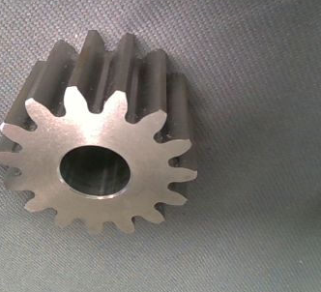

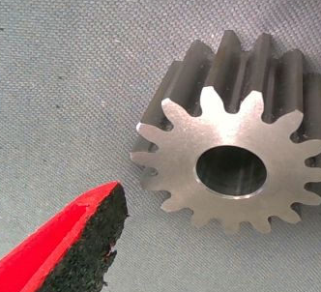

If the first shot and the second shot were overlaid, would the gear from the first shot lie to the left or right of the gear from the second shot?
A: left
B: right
A

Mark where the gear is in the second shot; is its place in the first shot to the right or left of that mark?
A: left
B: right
A

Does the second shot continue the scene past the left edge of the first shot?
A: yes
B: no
A

